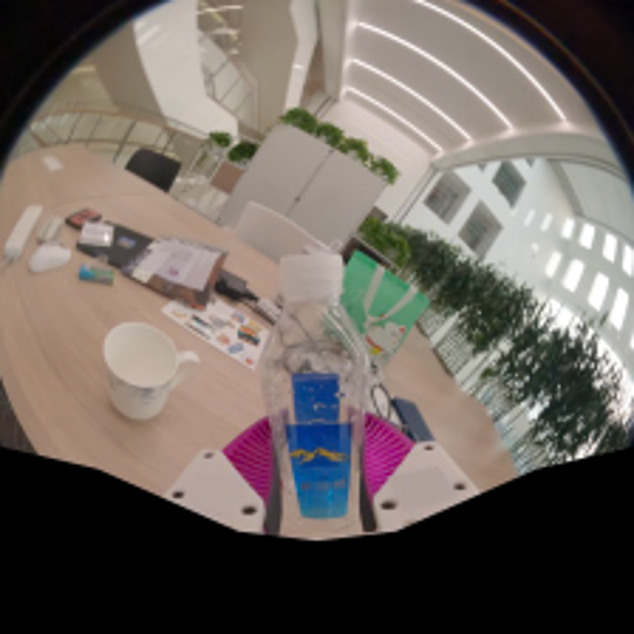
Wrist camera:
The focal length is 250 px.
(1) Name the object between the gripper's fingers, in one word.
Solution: Bottle
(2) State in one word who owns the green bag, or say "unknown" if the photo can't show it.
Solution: Unknown
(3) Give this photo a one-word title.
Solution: Workspace
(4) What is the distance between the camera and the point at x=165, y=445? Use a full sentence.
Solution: The point at x=165, y=445 sits 0.22 m from the camera.
